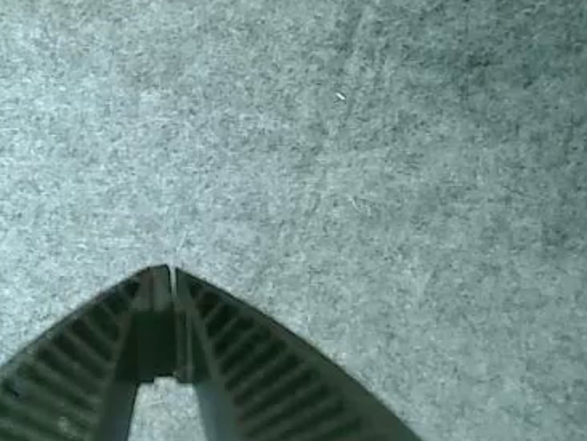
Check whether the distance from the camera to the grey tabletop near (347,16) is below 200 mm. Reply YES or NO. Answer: NO
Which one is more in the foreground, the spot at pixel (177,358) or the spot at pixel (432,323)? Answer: the spot at pixel (177,358)
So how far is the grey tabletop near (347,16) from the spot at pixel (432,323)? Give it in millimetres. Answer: 111 mm
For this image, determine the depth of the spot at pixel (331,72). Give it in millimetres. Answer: 248 mm
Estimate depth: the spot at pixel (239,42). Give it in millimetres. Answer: 247 mm
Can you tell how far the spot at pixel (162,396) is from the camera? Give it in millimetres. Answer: 274 mm
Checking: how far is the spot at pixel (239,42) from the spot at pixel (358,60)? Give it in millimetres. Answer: 41 mm
